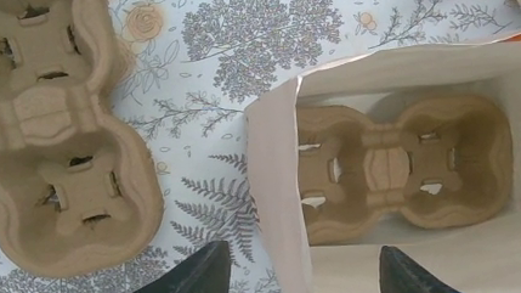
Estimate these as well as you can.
**Question:** what sideways move puts the gripper in line with the brown cardboard cup carrier at [23, 46] in centimetres?
**Answer:** left: 20.3

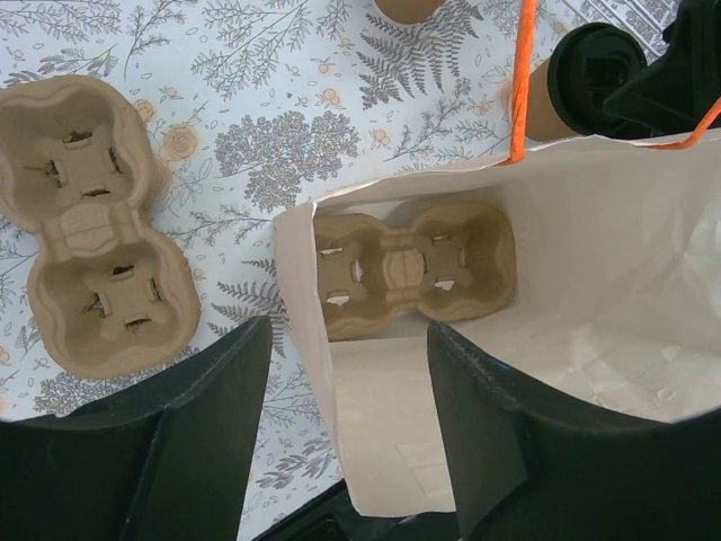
**Question:** what sideways move puts the gripper in line with the brown cardboard cup carrier at [110, 290] in centimetres?
**Answer:** left: 19.3

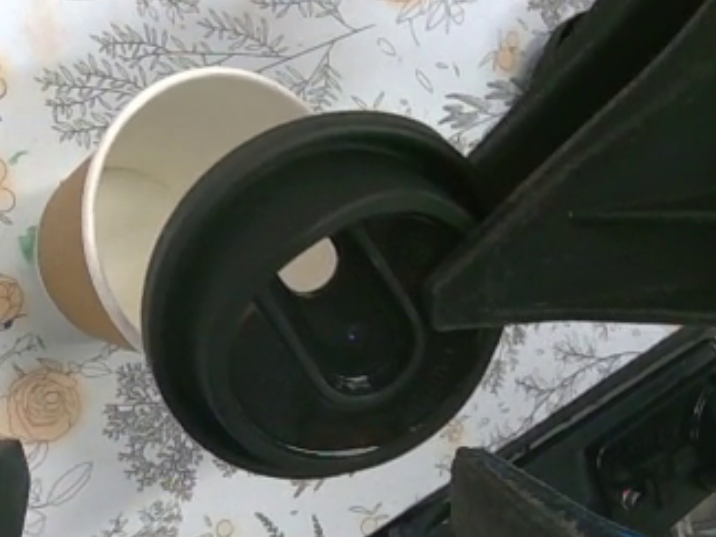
**Question:** what sideways move puts the gripper in line with the black lid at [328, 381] in centimetres?
**Answer:** right: 2.0

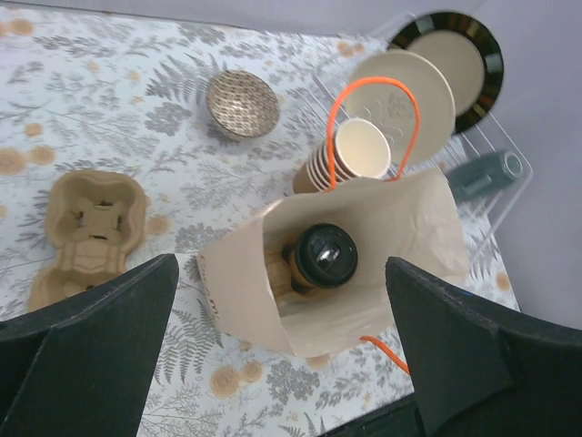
**Question:** what sideways move puts the gripper in line with the paper bag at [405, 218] in centimetres?
**Answer:** right: 14.0

